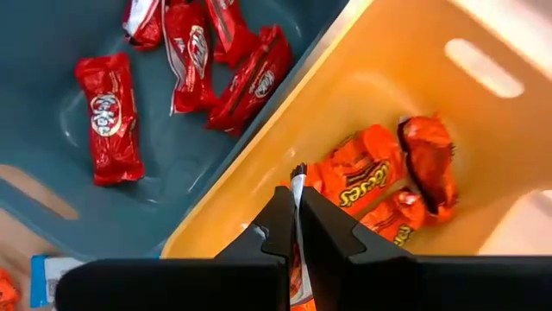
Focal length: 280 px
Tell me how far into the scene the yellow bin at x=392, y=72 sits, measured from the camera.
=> 19.6 cm
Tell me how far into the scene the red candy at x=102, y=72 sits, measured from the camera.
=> 18.9 cm
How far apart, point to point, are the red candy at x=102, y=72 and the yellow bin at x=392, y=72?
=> 20.0 cm
